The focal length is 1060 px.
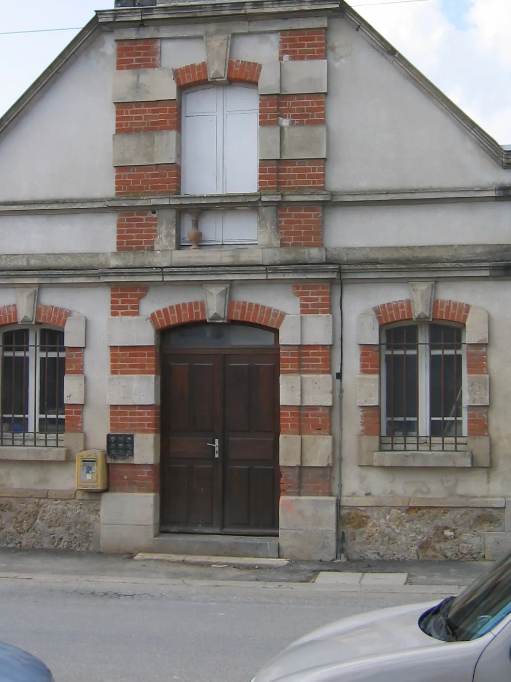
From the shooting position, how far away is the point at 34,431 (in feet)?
45.3

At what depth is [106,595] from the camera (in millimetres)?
11216

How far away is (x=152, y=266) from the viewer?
13.1m

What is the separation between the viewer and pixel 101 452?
1323 centimetres

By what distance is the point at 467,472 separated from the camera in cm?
1247

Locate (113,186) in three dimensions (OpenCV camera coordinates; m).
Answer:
(-1.82, -1.97, 13.41)

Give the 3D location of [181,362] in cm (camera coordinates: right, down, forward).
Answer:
(-93, 27, 1333)

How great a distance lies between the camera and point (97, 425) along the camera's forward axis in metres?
13.4

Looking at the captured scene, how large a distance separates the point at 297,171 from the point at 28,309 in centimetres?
385

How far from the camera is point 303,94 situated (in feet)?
42.2

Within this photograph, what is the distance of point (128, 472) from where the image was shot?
1325 cm

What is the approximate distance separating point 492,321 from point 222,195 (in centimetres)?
359

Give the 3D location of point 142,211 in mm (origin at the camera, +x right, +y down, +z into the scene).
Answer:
(-1423, -1623, 13234)

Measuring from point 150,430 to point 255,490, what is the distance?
1.49 meters

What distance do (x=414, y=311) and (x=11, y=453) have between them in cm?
538

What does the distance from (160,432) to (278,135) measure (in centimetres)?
398

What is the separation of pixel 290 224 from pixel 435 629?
833 centimetres

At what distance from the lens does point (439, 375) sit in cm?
1273
